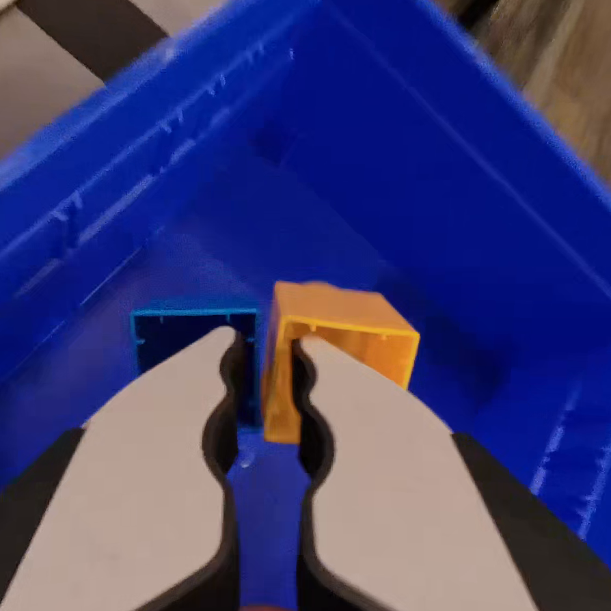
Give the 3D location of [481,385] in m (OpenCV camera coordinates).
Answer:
(0.093, 0.046, 0.300)

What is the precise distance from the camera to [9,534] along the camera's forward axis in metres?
0.070

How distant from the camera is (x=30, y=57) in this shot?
252 millimetres

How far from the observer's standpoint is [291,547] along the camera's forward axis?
0.730ft

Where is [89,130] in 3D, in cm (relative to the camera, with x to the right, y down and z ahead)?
(-5.5, -4.3, 14.2)

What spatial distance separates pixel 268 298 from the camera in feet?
0.858

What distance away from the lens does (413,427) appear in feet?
0.315

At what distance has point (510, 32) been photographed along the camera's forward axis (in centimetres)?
185.3

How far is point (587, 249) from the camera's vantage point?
0.788 feet

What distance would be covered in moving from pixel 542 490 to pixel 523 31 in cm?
197.2

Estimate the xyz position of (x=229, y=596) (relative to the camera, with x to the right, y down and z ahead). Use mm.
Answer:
(-10, 40, 69)

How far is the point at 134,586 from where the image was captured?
2.52 inches

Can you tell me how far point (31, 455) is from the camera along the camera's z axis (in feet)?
0.628
